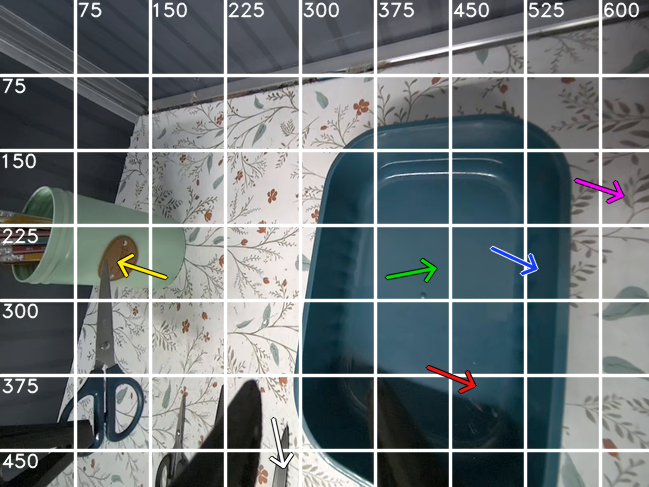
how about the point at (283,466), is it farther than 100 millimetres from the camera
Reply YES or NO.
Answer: YES
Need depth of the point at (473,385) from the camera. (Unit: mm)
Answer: 220 millimetres
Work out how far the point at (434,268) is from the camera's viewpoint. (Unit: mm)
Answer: 248 millimetres
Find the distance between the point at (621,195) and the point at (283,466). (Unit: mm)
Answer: 363 millimetres
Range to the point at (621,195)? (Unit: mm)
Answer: 202 millimetres
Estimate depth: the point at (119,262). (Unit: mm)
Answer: 337 millimetres
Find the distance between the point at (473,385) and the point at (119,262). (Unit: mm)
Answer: 399 millimetres
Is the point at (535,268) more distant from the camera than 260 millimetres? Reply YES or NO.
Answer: NO
